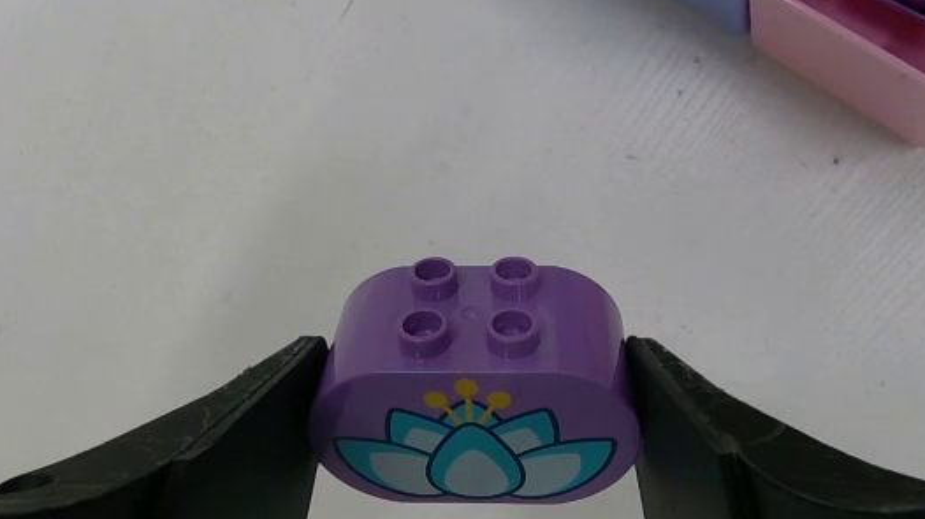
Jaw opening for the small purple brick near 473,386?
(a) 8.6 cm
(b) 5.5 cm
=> (b) 5.5 cm
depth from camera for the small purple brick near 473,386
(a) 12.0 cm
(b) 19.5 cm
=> (a) 12.0 cm
